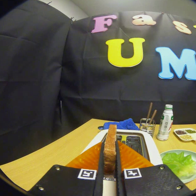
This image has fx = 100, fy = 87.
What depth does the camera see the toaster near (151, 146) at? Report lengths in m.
Around 0.132 m
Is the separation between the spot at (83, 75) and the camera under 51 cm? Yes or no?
No
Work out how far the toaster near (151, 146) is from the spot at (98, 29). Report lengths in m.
Around 1.067 m
